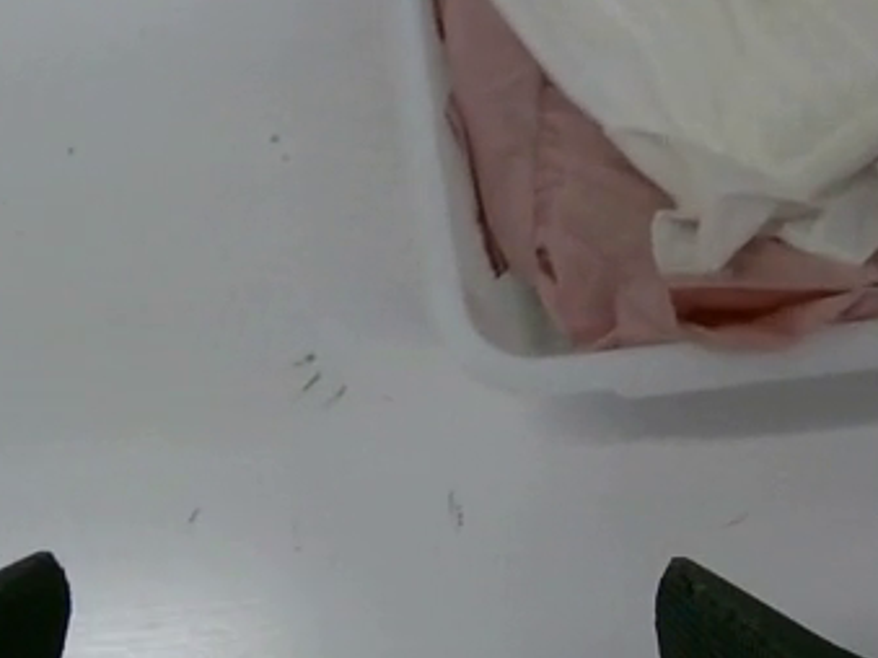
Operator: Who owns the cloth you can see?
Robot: I can't tell who owns it from the photo.
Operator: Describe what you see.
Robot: A white container holding crumpled pink and cream-coloured fabric sits on a pale, scuffed surface, with the dark tips of my gripper at the bottom of the view.
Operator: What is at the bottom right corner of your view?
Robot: It's a dark fingertip of my gripper.
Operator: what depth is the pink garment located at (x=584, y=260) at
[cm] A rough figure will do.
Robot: 39 cm
